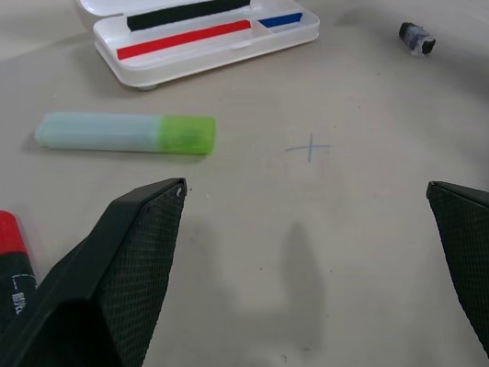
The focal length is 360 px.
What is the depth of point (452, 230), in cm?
9.0
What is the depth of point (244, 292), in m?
0.16
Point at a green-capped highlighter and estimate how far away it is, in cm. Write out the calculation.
Position in the image: (112, 131)
Opposite edges: (36, 130), (214, 135)
Size in pixels = sqrt((214 - 36)^2 + (135 - 130)^2) = 178 px
Physical size: about 10.2 cm
Depth = focal length * physical size / size in pixels = 360 * 10.2 / 178 = 20.6 cm
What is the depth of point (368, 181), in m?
0.22
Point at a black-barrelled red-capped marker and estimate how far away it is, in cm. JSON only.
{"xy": [14, 283], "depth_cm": 15.1}
